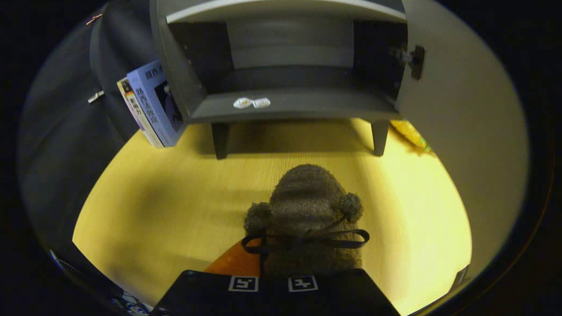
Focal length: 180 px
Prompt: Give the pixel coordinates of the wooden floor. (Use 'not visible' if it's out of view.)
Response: (152, 206)

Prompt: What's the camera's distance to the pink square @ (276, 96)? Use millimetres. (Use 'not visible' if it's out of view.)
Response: not visible

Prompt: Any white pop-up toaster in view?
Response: nope

